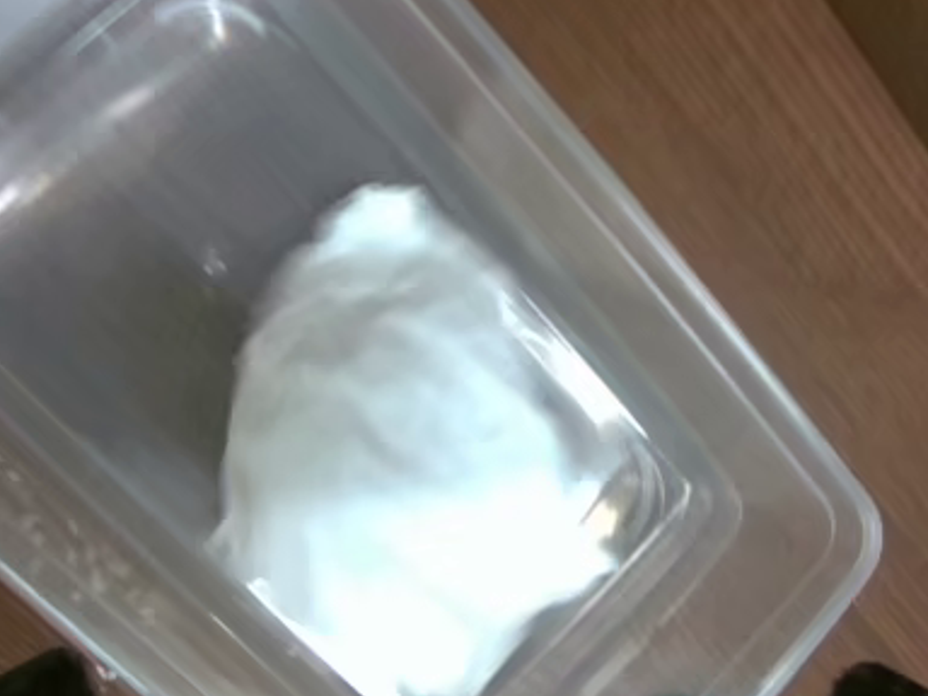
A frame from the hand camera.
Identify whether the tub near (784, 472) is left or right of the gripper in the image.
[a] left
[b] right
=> b
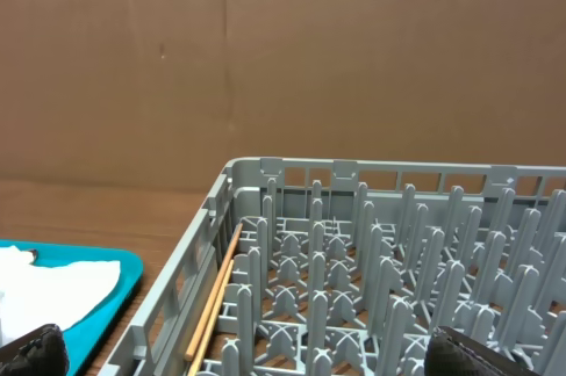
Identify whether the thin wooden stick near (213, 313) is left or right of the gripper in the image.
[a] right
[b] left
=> b
